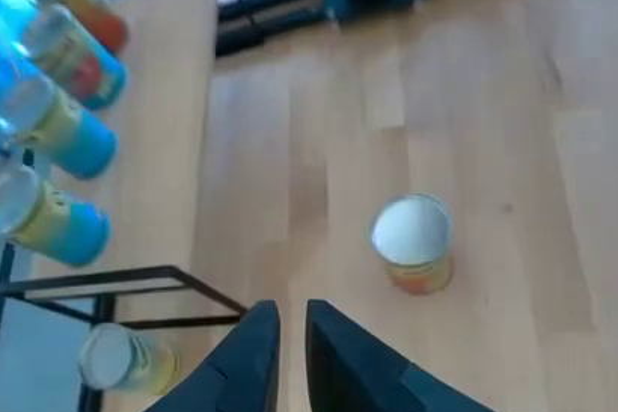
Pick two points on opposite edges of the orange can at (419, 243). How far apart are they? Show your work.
Real size ~ 6.1 cm
Edges: (374, 246), (450, 241)
Apparent size = sqrt((450 - 374)**2 + (246 - 241)**2) = 76 px
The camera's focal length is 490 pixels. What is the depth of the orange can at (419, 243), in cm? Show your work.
Depth = focal length * real size / apparent size = 490 * 6.1 / 76 = 39.3 cm
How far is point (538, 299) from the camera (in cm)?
44.6
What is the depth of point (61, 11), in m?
0.499
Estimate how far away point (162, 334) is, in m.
0.597
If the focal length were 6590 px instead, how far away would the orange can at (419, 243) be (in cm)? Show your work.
Depth = focal length * real size / apparent size = 6590 * 6.1 / 76 = 528.9 cm
